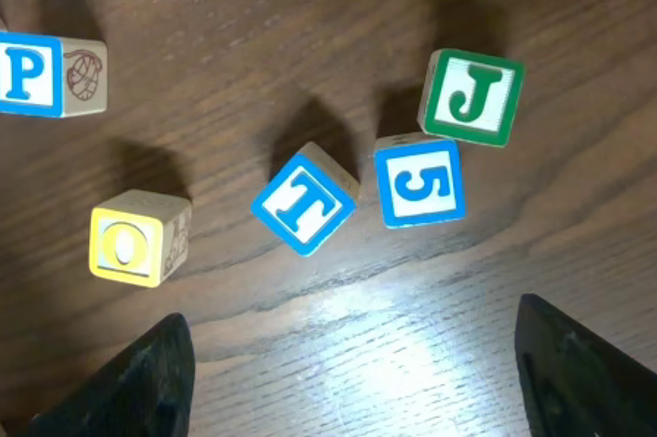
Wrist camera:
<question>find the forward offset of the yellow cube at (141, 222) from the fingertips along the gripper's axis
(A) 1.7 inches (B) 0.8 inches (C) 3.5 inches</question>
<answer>(C)</answer>
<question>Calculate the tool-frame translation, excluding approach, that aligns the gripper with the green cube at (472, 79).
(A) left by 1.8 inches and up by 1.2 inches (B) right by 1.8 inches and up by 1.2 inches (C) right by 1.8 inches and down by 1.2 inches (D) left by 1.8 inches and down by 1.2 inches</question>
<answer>(B)</answer>
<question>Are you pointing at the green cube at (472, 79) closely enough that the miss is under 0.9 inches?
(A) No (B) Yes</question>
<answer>(A)</answer>
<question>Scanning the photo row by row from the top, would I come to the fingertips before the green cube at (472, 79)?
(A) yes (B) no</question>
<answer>(B)</answer>
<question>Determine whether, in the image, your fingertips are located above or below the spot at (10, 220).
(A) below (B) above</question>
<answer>(A)</answer>
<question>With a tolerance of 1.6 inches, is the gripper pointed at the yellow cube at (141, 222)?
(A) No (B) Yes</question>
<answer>(A)</answer>
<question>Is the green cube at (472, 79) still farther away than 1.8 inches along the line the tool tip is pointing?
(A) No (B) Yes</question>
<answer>(B)</answer>
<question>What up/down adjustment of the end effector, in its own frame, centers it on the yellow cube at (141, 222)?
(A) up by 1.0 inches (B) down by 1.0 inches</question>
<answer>(B)</answer>
